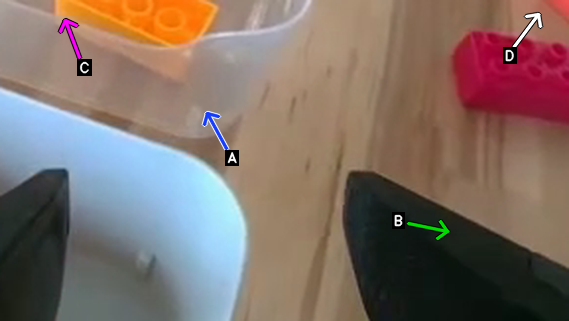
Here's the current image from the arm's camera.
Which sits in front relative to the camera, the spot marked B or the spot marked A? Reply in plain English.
Of the spot marked B and the spot marked A, the shallower in depth is the spot marked B.
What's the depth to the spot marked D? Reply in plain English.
From where the picture was taken, the spot marked D is about 36.2 cm away.
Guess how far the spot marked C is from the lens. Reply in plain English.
The spot marked C is at a depth of 20.4 cm.
